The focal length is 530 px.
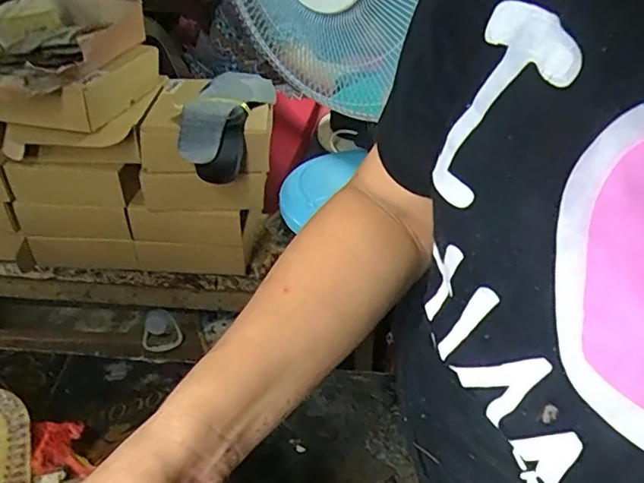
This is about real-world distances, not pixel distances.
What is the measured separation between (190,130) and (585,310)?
697mm

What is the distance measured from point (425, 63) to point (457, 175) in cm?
8.5

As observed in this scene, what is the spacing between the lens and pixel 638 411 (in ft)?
0.582

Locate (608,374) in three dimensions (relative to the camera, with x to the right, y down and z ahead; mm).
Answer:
(105, 49, 193)

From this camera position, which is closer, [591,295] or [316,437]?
[591,295]

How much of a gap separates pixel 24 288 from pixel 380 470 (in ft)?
3.132

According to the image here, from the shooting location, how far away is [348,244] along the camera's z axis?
33.8 cm

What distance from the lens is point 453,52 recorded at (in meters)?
0.262

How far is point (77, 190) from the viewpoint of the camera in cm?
90.4

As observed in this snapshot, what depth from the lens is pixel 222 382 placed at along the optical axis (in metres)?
0.284

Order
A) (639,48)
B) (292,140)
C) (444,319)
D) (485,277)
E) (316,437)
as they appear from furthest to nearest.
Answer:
(292,140)
(316,437)
(444,319)
(485,277)
(639,48)

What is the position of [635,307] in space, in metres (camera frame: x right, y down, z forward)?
(0.110, 0.023, 0.185)

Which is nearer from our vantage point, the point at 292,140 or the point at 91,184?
the point at 91,184

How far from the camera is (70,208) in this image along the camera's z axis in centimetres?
93.3

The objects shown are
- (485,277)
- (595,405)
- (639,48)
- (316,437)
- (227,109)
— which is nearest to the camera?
(639,48)

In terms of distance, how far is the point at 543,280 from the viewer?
0.705 feet

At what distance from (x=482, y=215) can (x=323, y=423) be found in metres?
0.266

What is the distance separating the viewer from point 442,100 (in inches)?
11.14

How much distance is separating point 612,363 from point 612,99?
0.094 m

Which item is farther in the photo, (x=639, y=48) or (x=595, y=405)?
(x=595, y=405)

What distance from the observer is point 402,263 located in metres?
0.355

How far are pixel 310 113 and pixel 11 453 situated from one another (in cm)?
120.5

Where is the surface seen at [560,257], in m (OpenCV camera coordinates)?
(0.094, 0.006, 0.207)
